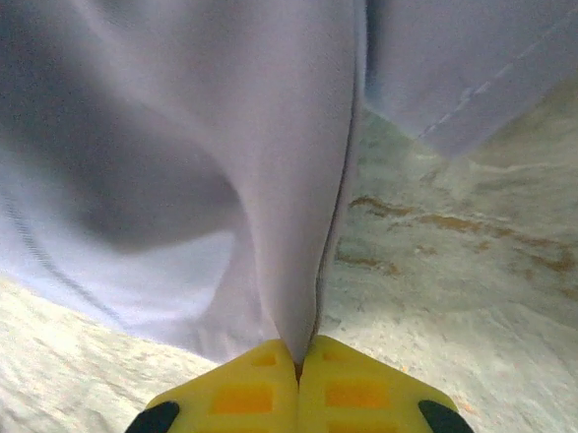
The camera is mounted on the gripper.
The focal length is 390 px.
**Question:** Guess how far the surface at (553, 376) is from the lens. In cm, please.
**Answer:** 8.5 cm

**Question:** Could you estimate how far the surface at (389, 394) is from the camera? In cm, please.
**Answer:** 6.6 cm

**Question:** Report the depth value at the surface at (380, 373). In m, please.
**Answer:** 0.073 m

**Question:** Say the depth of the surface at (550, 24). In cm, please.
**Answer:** 6.6 cm

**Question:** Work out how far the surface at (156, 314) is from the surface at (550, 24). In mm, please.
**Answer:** 146 mm

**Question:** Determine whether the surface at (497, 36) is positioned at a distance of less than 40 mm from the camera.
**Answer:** nope

